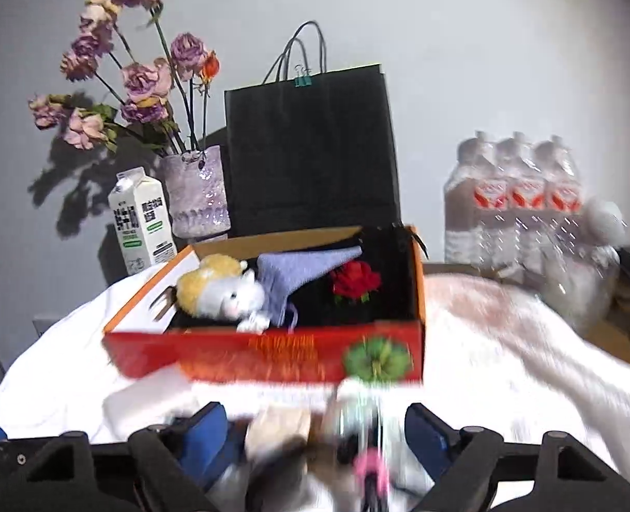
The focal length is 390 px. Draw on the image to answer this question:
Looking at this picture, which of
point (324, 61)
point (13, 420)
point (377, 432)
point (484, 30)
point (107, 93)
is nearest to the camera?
point (377, 432)

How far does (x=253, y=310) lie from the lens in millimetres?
420

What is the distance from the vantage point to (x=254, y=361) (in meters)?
0.326

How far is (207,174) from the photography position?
1.970 ft

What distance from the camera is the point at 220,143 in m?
0.680

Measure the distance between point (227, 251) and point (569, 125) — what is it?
1.890 feet

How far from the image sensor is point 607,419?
20.3 centimetres

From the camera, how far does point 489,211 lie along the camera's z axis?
22.21 inches

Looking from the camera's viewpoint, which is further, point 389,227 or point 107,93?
point 107,93

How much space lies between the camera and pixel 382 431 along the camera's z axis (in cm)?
20.9

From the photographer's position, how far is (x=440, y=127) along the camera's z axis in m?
0.573

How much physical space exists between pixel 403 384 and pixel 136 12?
2.765 ft

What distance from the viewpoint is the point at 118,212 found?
0.598 metres

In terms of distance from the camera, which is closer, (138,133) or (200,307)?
(200,307)

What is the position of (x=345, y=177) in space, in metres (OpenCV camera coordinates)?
(0.043, -0.112, 0.538)

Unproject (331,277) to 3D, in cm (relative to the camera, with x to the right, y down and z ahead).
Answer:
(1.9, 2.5, 44.5)

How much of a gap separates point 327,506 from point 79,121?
0.611 metres

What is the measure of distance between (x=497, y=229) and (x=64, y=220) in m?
1.021

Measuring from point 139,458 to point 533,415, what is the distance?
28.1cm

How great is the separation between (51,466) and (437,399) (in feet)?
0.925

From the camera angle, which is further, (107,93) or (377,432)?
(107,93)

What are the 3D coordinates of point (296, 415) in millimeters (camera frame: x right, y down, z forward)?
(-13, 111, 254)

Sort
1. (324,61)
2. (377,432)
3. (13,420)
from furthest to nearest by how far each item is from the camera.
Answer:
1. (324,61)
2. (13,420)
3. (377,432)
